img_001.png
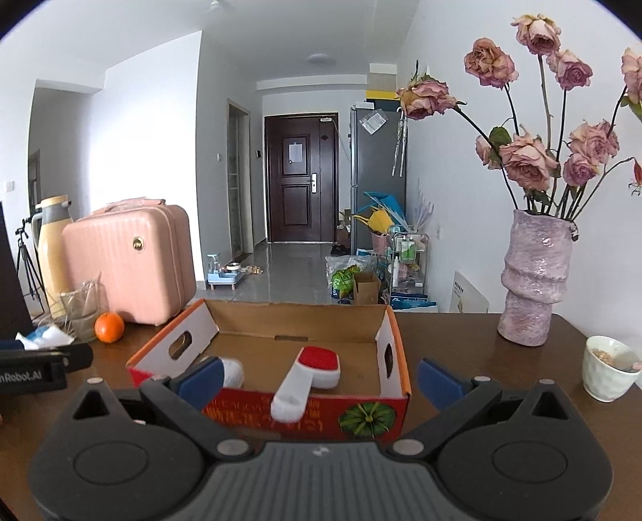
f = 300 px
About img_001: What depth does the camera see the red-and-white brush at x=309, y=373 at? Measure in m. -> 0.31 m.
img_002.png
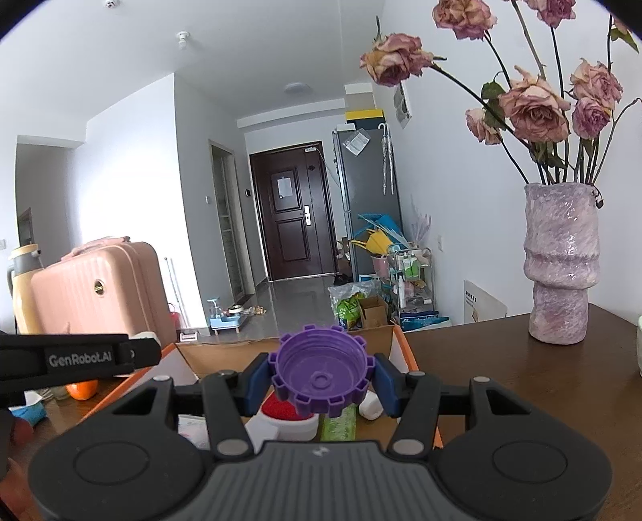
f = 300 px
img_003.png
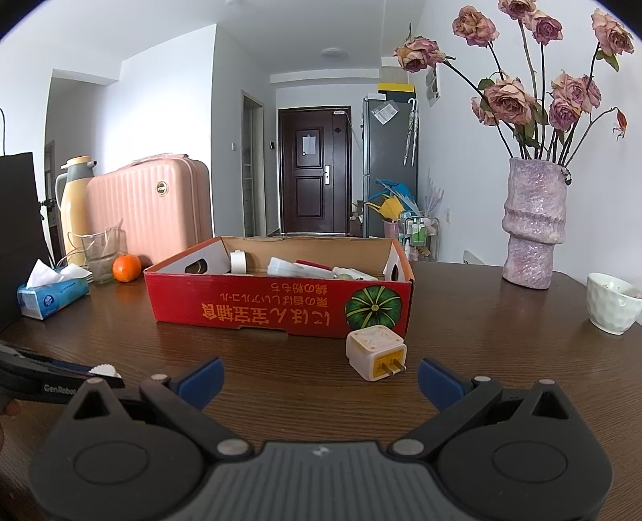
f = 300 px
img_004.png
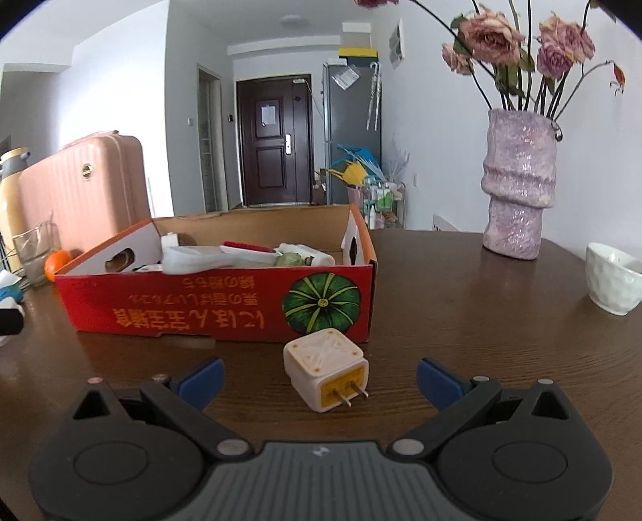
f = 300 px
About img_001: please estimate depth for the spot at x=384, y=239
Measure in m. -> 2.55 m.
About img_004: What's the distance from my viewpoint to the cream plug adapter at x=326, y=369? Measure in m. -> 0.17 m.
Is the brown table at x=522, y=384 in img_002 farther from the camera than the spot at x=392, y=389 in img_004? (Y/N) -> Y.
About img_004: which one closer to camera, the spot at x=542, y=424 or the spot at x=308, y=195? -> The spot at x=542, y=424.
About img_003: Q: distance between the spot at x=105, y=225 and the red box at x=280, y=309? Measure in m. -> 0.54 m.
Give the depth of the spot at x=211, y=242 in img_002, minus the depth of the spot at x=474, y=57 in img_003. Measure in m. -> 2.08 m.
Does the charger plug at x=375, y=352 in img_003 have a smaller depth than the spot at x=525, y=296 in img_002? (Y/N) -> Y.
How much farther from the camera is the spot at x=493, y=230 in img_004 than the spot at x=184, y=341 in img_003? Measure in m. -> 0.12 m.
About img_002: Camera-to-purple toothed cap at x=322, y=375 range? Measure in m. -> 0.14 m.
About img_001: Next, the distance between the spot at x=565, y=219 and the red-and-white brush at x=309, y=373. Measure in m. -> 0.47 m.
